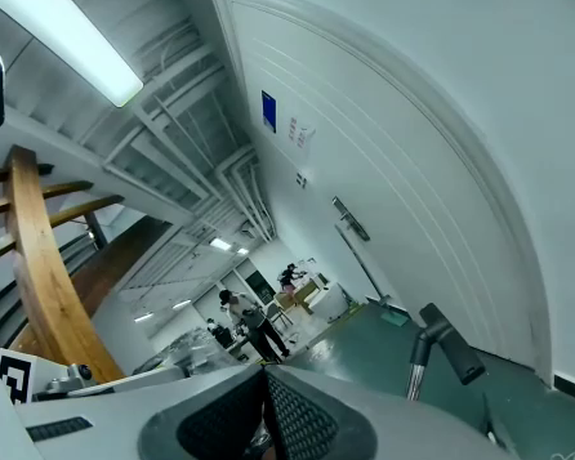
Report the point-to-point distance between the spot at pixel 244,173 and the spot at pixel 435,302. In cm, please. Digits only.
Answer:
238
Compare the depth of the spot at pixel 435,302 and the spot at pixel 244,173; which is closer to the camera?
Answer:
spot at pixel 435,302
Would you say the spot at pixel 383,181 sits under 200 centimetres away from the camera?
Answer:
yes
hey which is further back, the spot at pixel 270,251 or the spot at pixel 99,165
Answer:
spot at pixel 270,251
